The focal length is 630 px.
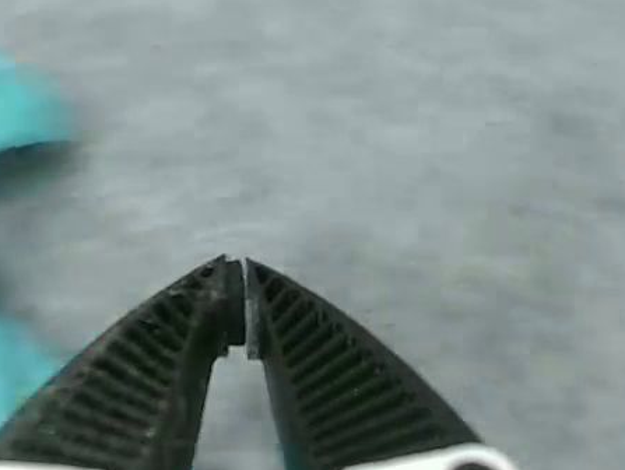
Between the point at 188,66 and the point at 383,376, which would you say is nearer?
the point at 383,376

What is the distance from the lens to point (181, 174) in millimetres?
170

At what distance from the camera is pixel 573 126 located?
0.205 metres

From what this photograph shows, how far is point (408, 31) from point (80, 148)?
0.334ft

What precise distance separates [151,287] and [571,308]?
0.411 feet

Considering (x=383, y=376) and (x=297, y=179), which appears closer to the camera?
(x=383, y=376)

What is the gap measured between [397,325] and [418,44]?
0.084 metres

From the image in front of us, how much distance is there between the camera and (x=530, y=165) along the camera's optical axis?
19.9 centimetres

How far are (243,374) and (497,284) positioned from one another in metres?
0.079

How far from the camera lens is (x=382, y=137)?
0.608 feet

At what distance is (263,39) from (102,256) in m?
0.075

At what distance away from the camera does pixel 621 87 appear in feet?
0.694

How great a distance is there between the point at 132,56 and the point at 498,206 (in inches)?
4.54

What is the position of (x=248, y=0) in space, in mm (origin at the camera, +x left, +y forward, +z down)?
(18, 177, -67)

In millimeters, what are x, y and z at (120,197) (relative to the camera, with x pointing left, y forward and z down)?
(51, 165, -10)

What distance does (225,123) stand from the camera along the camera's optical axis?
17.4cm

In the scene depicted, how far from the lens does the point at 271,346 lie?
11.0 cm

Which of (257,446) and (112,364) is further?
(257,446)

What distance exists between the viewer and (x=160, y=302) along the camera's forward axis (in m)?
0.115

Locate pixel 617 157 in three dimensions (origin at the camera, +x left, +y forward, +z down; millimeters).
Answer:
(-97, 209, -25)

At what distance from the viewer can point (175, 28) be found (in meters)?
0.171
